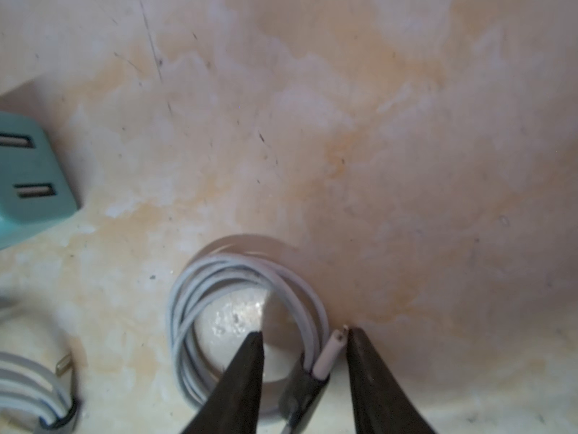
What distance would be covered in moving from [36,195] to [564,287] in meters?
0.197

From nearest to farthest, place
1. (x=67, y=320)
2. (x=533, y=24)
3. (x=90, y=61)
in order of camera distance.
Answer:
1. (x=533, y=24)
2. (x=90, y=61)
3. (x=67, y=320)

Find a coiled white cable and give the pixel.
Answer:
(238, 263)

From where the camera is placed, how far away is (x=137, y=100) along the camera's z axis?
0.100 m

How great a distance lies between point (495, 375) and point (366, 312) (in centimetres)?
5.5

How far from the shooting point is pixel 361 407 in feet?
0.233

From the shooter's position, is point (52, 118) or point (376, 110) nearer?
point (376, 110)

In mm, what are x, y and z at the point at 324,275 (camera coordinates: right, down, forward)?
(15, 22, 98)

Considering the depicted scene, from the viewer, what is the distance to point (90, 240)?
11.4cm

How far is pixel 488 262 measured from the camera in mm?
85

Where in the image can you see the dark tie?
(305,386)

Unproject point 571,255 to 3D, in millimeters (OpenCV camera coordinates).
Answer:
(100, 13, 80)

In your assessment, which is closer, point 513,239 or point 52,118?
point 513,239

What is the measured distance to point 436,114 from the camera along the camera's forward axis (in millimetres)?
81

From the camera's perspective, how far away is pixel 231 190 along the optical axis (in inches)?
3.90

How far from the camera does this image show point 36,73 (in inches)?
4.18

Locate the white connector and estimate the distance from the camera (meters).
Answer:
(330, 353), 0.090 meters

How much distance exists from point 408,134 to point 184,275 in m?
0.102

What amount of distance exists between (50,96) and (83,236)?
56mm

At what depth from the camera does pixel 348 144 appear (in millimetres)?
88
